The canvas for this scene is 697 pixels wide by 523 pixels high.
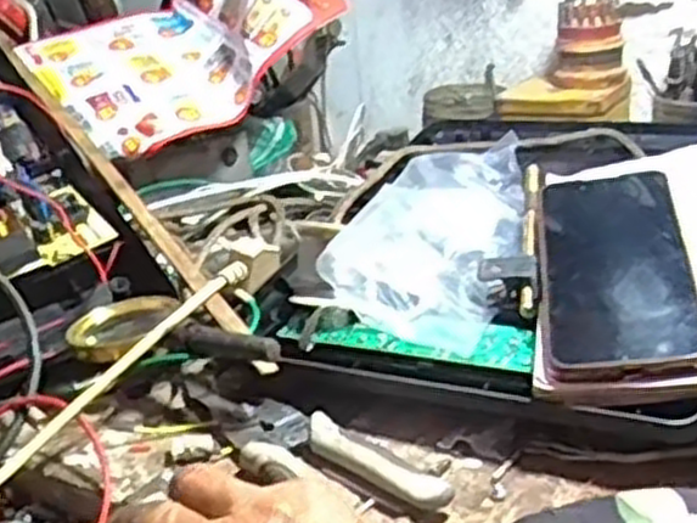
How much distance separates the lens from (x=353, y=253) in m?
0.537

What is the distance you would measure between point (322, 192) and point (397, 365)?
0.317m

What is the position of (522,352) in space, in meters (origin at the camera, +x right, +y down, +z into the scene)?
(0.094, 0.049, 0.510)

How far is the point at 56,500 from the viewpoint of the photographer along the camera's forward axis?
1.643 ft

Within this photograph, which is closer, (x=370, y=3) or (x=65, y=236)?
(x=65, y=236)

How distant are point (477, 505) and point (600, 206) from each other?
19.9 cm

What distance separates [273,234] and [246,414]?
215mm

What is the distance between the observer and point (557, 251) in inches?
20.71

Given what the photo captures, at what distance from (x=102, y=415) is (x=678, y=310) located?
1.057ft

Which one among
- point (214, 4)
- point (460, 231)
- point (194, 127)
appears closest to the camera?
point (460, 231)

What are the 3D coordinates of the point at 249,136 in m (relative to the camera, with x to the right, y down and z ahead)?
(-0.097, -0.123, 0.930)

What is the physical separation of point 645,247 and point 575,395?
0.352ft

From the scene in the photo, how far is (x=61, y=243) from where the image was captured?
62.6cm

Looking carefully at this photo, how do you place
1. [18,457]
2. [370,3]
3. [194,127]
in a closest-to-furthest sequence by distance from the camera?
1. [18,457]
2. [194,127]
3. [370,3]

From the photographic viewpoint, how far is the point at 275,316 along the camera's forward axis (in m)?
0.572

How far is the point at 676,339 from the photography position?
447 mm

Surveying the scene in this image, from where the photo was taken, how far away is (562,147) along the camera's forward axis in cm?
79.0

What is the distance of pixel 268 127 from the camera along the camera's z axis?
0.927 metres

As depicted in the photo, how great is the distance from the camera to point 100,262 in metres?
0.608

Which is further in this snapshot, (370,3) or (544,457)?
(370,3)

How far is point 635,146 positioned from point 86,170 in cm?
42.7

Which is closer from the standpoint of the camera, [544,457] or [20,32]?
[544,457]

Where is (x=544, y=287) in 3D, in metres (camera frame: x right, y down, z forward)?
(0.107, 0.014, 0.511)
